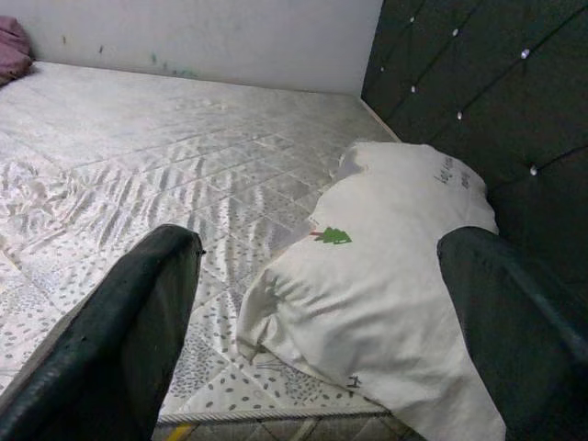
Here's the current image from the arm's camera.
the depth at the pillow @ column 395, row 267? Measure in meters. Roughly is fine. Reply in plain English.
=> From the lens, the pillow @ column 395, row 267 is about 0.46m away.
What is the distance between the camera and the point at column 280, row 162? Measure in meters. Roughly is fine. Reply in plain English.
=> The range from the camera to the point at column 280, row 162 is 0.97m.
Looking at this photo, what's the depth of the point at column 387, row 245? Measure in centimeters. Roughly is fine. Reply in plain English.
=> In camera coordinates, the point at column 387, row 245 has a depth of 49cm.
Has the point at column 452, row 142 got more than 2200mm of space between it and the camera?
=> no
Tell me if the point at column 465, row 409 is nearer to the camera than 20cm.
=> no
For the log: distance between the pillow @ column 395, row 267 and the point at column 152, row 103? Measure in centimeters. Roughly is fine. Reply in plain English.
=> As the crow flies, the pillow @ column 395, row 267 to the point at column 152, row 103 is 100cm.
